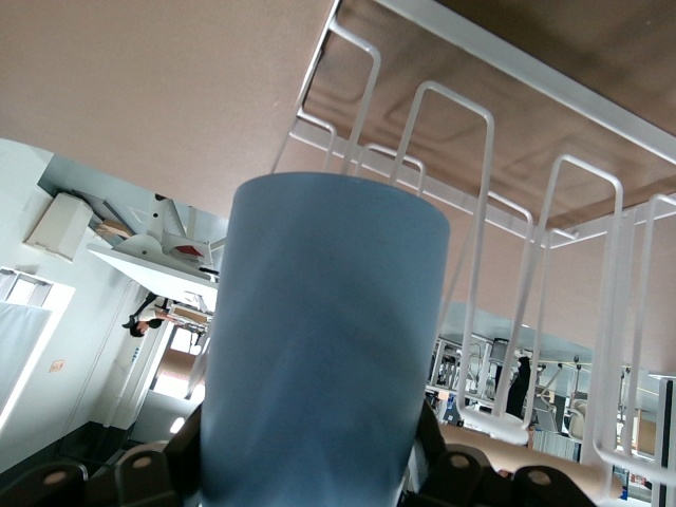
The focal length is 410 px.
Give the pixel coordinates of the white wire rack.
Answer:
(528, 69)

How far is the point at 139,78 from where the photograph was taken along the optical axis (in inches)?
11.07

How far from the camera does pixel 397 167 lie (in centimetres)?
21.4

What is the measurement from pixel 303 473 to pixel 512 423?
0.521 ft

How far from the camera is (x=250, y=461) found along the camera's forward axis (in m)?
0.10

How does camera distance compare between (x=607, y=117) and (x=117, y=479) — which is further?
(x=607, y=117)

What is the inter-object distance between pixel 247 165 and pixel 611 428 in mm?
323

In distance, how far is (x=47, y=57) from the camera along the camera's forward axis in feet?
0.95

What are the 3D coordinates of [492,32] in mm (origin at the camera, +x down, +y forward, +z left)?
(-96, 172, -64)

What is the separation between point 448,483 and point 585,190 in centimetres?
22.9

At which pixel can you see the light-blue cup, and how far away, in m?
[322,350], 0.101 m

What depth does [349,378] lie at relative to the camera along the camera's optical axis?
102 millimetres

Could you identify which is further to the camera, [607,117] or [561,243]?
[561,243]

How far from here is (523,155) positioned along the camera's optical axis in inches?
9.63

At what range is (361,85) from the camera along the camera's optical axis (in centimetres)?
22.6

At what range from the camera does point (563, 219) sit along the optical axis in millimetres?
301

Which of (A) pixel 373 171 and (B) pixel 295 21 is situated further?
(A) pixel 373 171

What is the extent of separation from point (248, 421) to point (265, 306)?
0.096ft

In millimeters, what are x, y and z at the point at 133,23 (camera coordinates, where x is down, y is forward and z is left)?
(-133, 230, 118)
